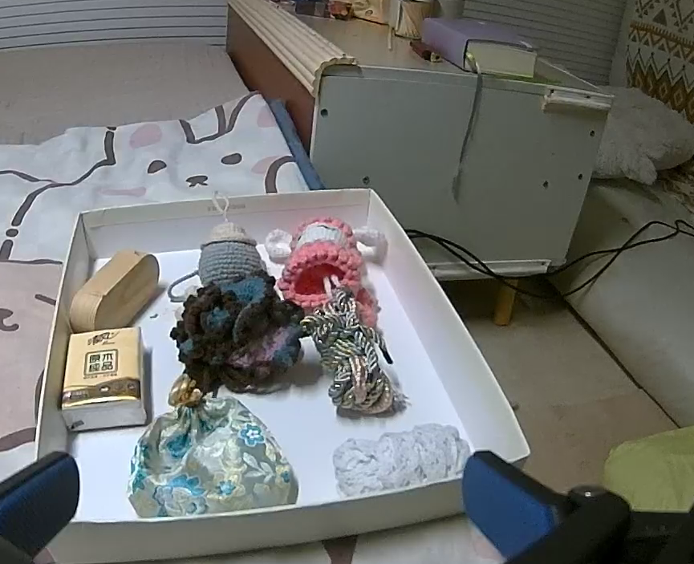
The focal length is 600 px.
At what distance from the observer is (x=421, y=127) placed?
0.65m

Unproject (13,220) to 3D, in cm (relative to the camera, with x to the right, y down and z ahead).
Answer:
(-34.2, -6.7, 54.5)

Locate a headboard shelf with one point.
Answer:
(286,16)

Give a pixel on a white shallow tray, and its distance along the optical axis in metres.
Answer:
[432,294], 0.436 metres

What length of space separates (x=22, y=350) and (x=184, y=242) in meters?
0.18

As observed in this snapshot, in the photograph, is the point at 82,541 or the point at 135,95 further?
the point at 135,95

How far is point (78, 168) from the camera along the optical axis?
2.145 ft

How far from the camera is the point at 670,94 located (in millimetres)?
1397

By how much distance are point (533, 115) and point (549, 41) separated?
1.02 metres

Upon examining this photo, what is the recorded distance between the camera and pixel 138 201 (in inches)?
23.36

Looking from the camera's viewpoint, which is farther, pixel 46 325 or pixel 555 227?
pixel 555 227

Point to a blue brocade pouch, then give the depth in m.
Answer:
[212,461], 0.311 m

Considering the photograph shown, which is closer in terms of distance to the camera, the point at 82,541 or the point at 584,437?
the point at 82,541

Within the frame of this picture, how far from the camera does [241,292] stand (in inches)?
15.73

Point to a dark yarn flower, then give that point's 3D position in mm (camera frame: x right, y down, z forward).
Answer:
(236,333), at (-71, 33, 377)

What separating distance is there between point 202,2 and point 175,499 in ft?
3.99

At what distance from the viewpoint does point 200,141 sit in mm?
708

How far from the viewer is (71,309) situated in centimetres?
39.3

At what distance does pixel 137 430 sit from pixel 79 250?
0.616 ft

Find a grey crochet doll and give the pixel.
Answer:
[230, 258]

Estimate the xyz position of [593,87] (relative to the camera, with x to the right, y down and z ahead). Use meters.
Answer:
(0.334, -0.258, 0.720)

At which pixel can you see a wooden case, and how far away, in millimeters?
(113, 288), 407 millimeters

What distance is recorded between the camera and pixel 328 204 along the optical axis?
0.55 m
